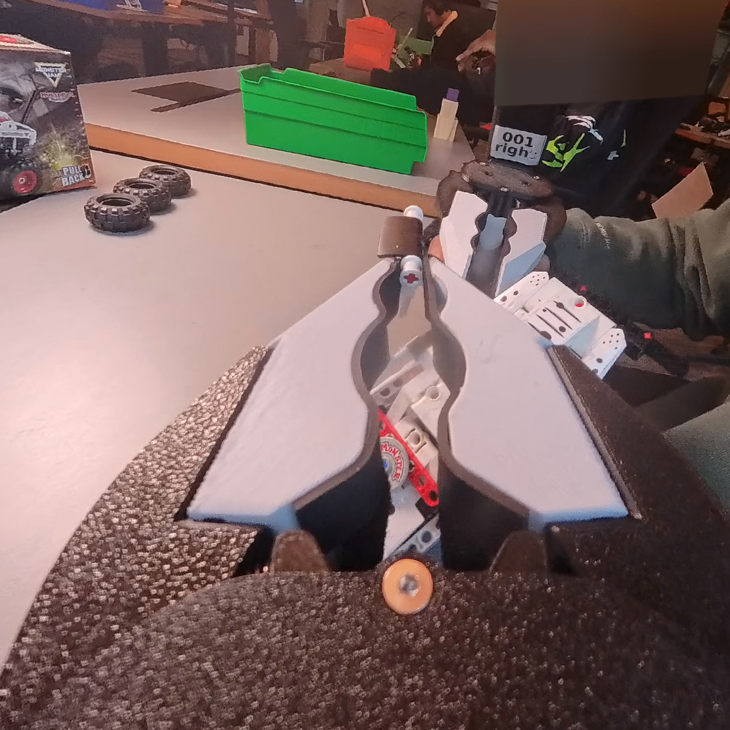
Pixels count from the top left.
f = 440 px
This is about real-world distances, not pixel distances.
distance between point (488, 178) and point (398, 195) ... 35.5 cm.
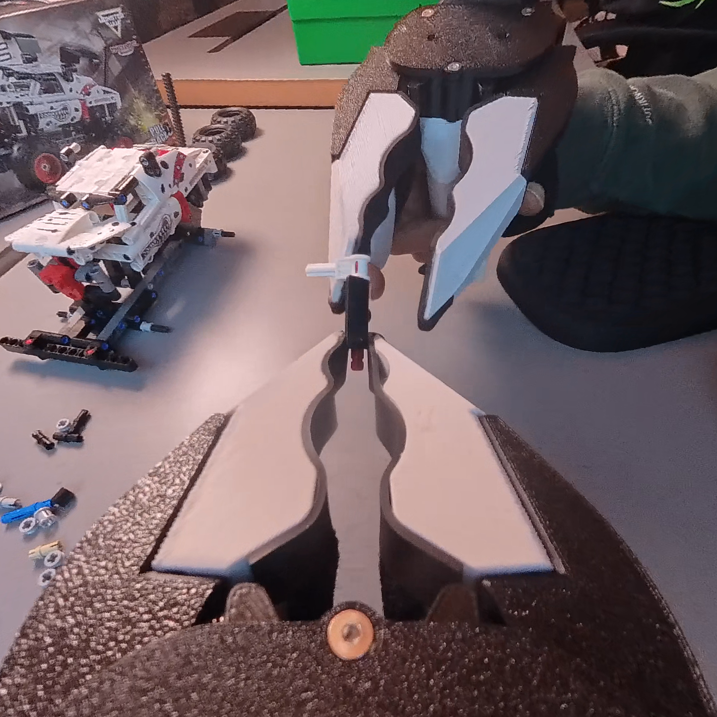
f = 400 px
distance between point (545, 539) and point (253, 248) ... 34.7 cm.
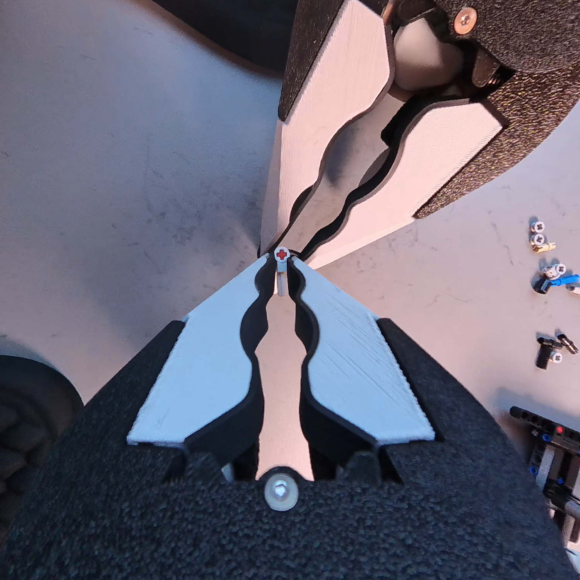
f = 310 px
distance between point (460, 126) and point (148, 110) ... 15.8 cm.
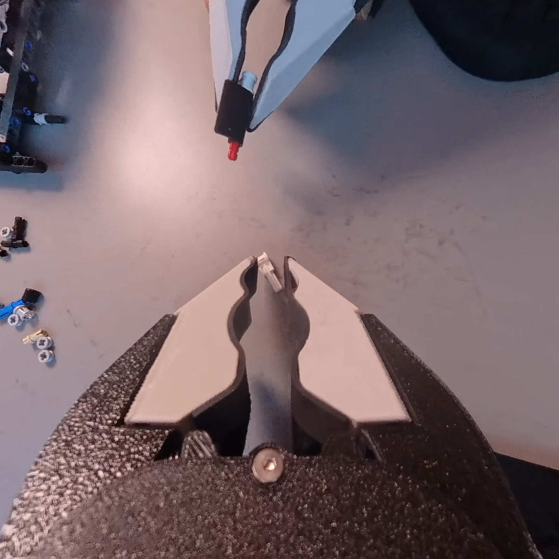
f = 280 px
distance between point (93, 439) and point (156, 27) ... 27.4 cm.
